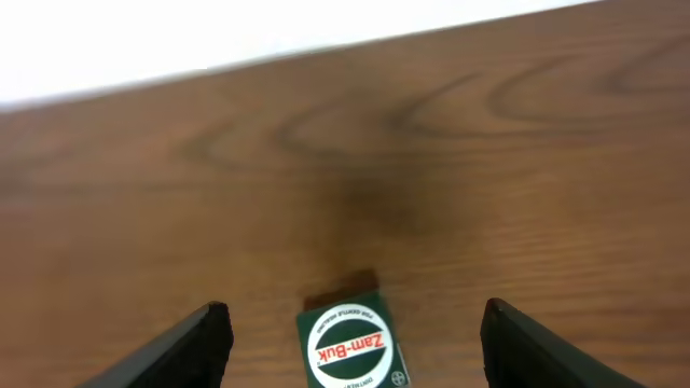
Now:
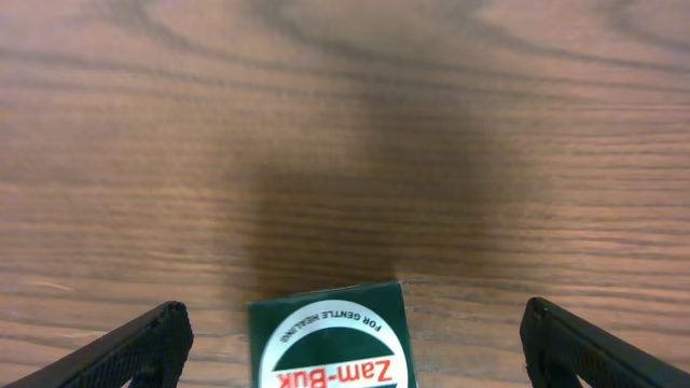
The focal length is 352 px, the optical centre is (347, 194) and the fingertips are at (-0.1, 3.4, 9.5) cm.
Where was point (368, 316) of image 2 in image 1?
[364, 310]
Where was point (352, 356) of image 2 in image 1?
[358, 334]
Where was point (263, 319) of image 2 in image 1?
[305, 322]
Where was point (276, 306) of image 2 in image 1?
[311, 313]
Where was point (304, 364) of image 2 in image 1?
[331, 343]
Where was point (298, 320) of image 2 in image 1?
[325, 319]
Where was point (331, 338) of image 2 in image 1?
[345, 326]
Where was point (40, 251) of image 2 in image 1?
[161, 307]
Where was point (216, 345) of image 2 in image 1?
[279, 349]
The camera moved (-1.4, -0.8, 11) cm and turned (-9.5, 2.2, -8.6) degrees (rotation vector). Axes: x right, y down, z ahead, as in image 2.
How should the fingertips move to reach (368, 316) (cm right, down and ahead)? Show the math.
In image 1: (364, 310)
Lens distortion: small
With the camera's turn undone = (364, 310) rotated by (9.5, -2.2, 8.6) degrees = (338, 248)
Shift in y = 248 − 316 = -68 px
Pixels from centre = 248 − 194 = 54 px
Depth = (focal length × move down − pixels from centre × move ahead) / shift = (352 × (-0.8) − 54 × 11) / (-68) = (-281.6 − 594) / (-68) = -875.6 / (-68) = 12.9 cm
Right of the camera = (x − centre x) × depth / focal length = (368 − 347) × 12.9 / 352 = 0.8 cm
Down from the camera = (y − centre y) × depth / focal length = (316 − 194) × 12.9 / 352 = 4.5 cm
From the fingertips = (right, down, depth) − fingertips = (0.8, 4.5, 12.9) − (-0.1, 3.4, 9.5) = (0.9, 1.1, 3.4) cm
If I closed now, would that point be between the fingertips? no
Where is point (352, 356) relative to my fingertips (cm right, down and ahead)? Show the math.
In image 1: (358, 334)
Lens distortion: small
With the camera's turn undone = (358, 334) rotated by (9.5, -2.2, 8.6) degrees = (329, 269)
Shift in y = 269 − 356 = -87 px
Pixels from centre = 269 − 194 = 75 px
Depth = (focal length × move down − pixels from centre × move ahead) / shift = (352 × (-0.8) − 75 × 11) / (-87) = (-281.6 − 825) / (-87) = -1106.6 / (-87) = 12.7 cm
Right of the camera = (x − centre x) × depth / focal length = (352 − 347) × 12.7 / 352 = 0.2 cm
Down from the camera = (y − centre y) × depth / focal length = (356 − 194) × 12.7 / 352 = 5.8 cm
From the fingertips = (right, down, depth) − fingertips = (0.2, 5.8, 12.7) − (-0.1, 3.4, 9.5) = (0.3, 2.4, 3.2) cm
If I closed now, would that point be between the fingertips? no
